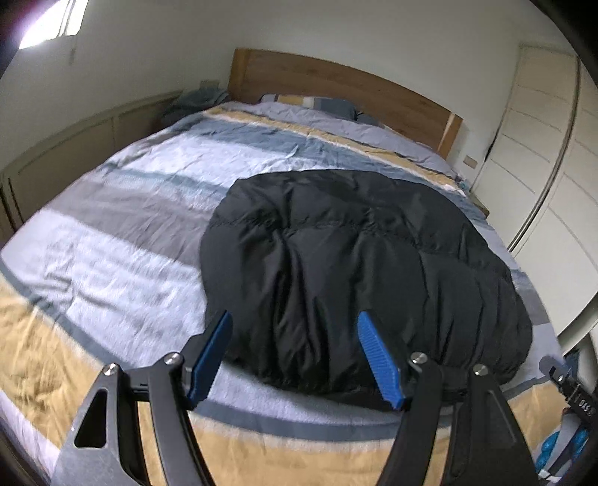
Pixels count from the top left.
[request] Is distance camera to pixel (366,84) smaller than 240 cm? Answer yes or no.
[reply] yes
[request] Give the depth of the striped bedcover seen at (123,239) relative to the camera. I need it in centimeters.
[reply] 33.8 cm
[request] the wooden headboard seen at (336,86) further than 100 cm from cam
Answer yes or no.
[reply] yes
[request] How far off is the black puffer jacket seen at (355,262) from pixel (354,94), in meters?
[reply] 1.687 m
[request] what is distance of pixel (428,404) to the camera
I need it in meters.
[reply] 0.049 m
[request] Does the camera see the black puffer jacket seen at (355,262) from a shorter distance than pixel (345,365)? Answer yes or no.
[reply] no
